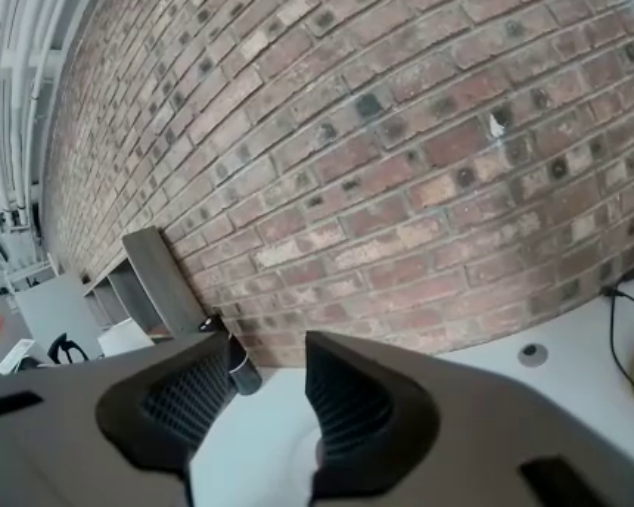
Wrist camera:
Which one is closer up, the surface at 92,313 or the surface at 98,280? the surface at 98,280
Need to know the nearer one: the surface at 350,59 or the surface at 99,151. the surface at 350,59
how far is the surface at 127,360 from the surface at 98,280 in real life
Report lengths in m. 1.016 metres
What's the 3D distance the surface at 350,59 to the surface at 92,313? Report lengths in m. 1.685 metres
